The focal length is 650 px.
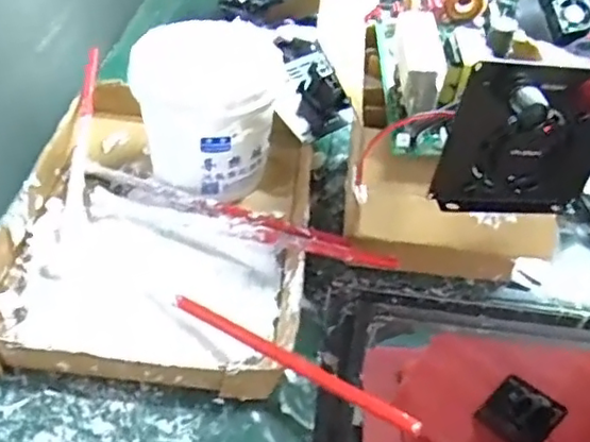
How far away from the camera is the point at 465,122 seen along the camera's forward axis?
35.0 cm

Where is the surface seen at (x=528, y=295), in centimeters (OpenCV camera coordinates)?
(19.2, 6.2, 53.0)

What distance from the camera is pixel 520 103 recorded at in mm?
317

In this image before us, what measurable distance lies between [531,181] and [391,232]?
0.313ft

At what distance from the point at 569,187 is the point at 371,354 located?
2.266 ft

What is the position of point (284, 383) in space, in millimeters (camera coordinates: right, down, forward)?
(-8, 116, 464)

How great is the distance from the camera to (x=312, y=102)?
62.8cm

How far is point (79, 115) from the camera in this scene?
61.5 cm

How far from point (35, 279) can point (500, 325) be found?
15.09 inches

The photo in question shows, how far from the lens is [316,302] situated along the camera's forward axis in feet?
1.708

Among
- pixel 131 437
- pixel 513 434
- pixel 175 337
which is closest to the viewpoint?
pixel 131 437

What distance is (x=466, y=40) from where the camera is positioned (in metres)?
0.439

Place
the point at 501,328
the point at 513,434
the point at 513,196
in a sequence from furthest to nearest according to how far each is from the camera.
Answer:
the point at 513,434 → the point at 501,328 → the point at 513,196

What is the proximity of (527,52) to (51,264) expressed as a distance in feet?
1.427

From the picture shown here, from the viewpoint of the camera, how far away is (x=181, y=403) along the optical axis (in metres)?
0.449

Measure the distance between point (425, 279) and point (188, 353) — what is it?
0.671ft

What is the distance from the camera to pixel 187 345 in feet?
1.567

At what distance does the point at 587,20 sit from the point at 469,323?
1.331ft

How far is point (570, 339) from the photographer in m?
0.546

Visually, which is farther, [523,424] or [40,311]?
[523,424]

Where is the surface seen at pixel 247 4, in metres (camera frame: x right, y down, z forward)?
(-0.056, -0.252, 0.756)

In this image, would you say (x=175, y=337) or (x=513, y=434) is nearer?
(x=175, y=337)

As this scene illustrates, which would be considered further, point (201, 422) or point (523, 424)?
point (523, 424)
